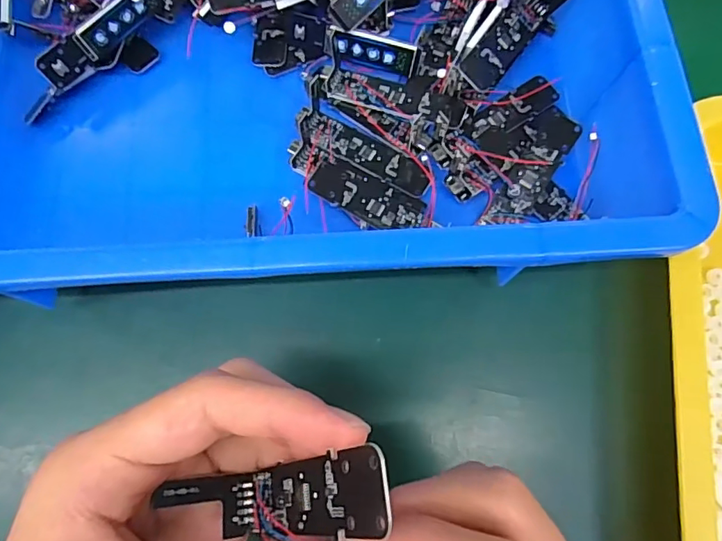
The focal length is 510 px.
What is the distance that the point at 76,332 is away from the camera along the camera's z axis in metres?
0.261

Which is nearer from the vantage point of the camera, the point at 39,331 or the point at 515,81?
the point at 39,331

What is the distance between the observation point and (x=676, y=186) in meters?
0.204

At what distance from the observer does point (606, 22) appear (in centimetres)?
24.6

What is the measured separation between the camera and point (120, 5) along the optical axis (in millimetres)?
269

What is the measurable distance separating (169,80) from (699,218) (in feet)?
0.898

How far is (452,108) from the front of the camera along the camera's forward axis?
275 mm

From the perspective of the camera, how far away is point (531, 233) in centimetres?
19.6

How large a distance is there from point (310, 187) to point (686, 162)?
167 mm

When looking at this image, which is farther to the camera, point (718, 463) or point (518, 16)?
point (518, 16)

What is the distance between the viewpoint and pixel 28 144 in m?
0.282

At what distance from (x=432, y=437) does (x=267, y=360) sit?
0.299 ft

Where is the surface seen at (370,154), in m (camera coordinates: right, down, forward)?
(0.005, -0.063, 0.276)

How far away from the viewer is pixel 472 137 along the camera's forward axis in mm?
276

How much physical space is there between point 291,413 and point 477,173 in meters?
0.183

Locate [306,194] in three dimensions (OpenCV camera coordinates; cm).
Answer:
(-2.9, -4.0, 26.5)

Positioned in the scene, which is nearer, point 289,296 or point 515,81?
point 289,296

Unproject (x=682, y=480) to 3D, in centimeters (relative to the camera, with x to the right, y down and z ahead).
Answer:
(13.2, 8.7, 21.8)

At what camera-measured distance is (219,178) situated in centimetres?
27.7

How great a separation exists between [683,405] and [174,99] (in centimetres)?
29.7

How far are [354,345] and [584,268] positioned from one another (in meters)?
0.124
